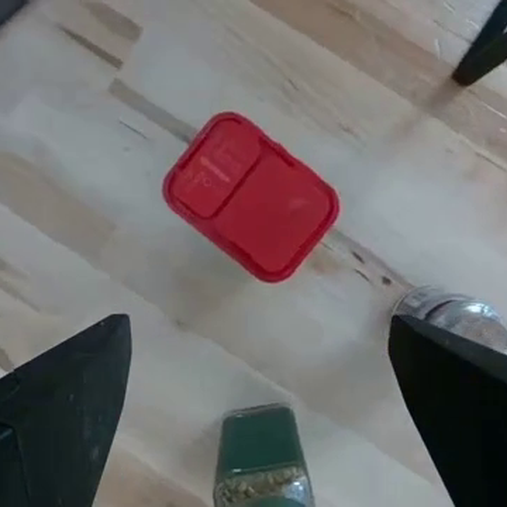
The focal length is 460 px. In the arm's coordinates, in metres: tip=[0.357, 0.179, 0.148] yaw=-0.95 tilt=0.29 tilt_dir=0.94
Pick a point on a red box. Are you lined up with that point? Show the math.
Red box: at (251, 196)
Where the gripper would land: (265, 284)
Offset right in the picture ≈ -0.006 m
Offset up in the picture ≈ 0.036 m
Picture right, in the arm's axes = (cos(yaw), sin(yaw)) = (cos(-0.95), sin(-0.95)) = (0.582, -0.813)
Picture up, in the arm's axes = (-sin(yaw), cos(yaw)) = (0.813, 0.582)
Move = offset right * picture right + offset up * picture up = -0.006 * (0.582, -0.813) + 0.036 * (0.813, 0.582) = (0.026, 0.026) m
Target = tip + move = (0.357, 0.179) + (0.026, 0.026) = (0.383, 0.205) m
Length of the move = sqrt(0.026^2 + 0.026^2) = 0.037 m
Lined up (within 0.02 m)? 0.037 >= 0.02, so no
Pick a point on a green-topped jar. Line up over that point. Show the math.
Green-topped jar: at (257, 454)
Where the gripper would land: (265, 284)
Offset right in the picture ≈ -0.003 m
Offset up in the picture ≈ -0.085 m
Picture right, in the arm's axes = (cos(yaw), sin(yaw)) = (cos(-0.95), sin(-0.95)) = (0.582, -0.813)
Picture up, in the arm's axes = (-sin(yaw), cos(yaw)) = (0.813, 0.582)
Move = offset right * picture right + offset up * picture up = -0.003 * (0.582, -0.813) + (-0.085) * (0.813, 0.582) = (-0.071, -0.047) m
Target = tip + move = (0.357, 0.179) + (-0.071, -0.047) = (0.286, 0.132) m
Length of the move = sqrt((-0.071)^2 + (-0.047)^2) = 0.085 m
Lined up to begin with (within 0.02 m)? 0.085 >= 0.02, so no
